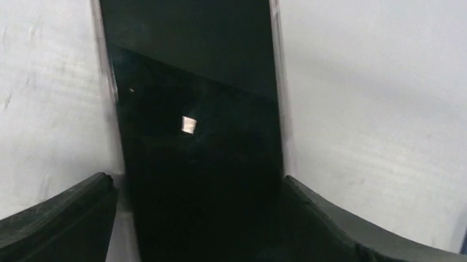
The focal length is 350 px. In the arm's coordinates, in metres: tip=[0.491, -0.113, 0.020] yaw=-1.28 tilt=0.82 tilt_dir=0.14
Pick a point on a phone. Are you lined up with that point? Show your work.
Phone: at (186, 10)
Spot straight below the gripper: (193, 178)
Error right in the image ≈ -0.003 m
Error up in the image ≈ 0.072 m
Image right, in the arm's axes = (cos(yaw), sin(yaw)) = (cos(-1.28), sin(-1.28)) = (0.287, -0.958)
Image up, in the arm's axes = (-sin(yaw), cos(yaw)) = (0.958, 0.287)
Move = error right × image right + error up × image up = -0.003 × (0.287, -0.958) + 0.072 × (0.958, 0.287) = (0.068, 0.024) m
New position = tip + move = (0.491, -0.113) + (0.068, 0.024) = (0.559, -0.089) m
Distance to move = √(0.068² + 0.024²) = 0.072 m
Lined up (within 0.02 m)? 0.072 ≥ 0.02, so no
